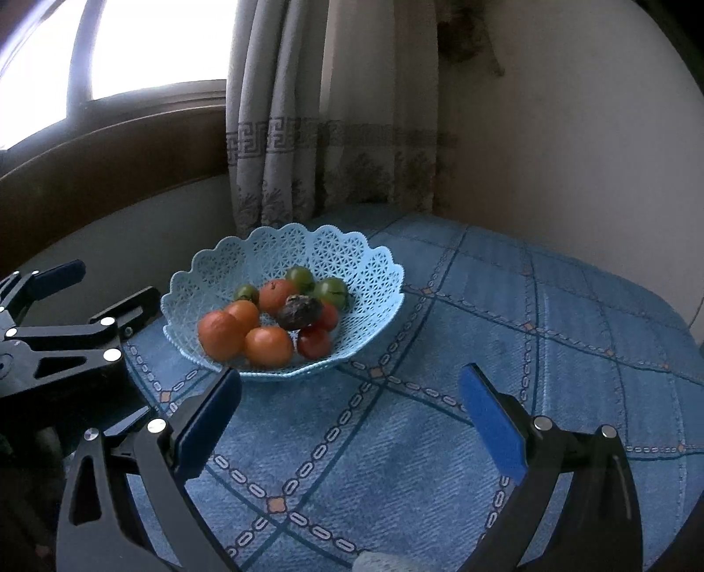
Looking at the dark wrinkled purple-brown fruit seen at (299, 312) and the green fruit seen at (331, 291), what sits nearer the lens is the dark wrinkled purple-brown fruit.
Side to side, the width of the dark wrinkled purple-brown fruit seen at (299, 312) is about 2.8 centimeters.
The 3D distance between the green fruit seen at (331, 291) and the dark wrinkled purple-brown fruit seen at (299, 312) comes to 5.8 centimeters.
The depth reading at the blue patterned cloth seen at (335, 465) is 14.6 centimeters.
